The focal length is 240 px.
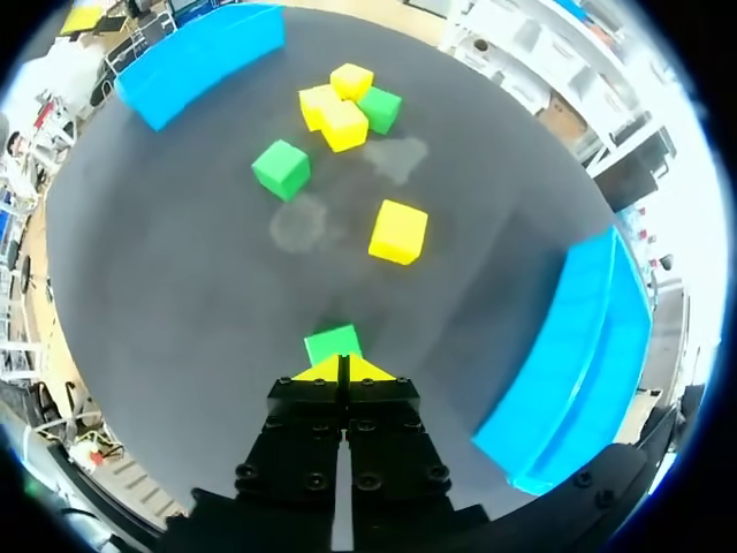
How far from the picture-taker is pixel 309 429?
0.07m

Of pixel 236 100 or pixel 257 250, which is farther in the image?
pixel 236 100

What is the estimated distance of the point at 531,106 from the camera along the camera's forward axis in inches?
8.91

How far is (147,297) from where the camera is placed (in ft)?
0.52

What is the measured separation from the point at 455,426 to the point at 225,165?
0.29 metres

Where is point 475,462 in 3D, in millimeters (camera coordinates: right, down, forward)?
(105, 168, 141)

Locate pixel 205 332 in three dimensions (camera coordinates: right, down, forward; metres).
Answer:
(-0.113, 0.048, 0.157)

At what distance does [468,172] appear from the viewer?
192 millimetres

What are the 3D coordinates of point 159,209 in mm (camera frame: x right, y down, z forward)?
(-187, -58, 173)

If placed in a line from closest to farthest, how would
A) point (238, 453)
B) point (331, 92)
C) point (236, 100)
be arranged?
point (238, 453)
point (331, 92)
point (236, 100)

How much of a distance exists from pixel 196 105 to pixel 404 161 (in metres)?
0.26

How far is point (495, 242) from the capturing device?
17.9 centimetres

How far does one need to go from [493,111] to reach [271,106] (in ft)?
0.84

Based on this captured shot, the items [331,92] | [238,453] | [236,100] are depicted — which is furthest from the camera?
[236,100]

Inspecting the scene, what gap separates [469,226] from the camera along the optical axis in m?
0.18

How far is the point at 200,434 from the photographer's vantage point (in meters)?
0.14

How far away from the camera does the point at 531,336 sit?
0.17 m

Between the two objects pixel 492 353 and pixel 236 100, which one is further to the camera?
pixel 236 100

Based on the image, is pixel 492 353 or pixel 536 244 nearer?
pixel 492 353

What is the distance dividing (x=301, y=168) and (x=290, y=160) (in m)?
0.01

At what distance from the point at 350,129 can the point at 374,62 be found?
158 millimetres

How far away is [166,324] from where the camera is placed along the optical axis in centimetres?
15.5

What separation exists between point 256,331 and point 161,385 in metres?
0.12
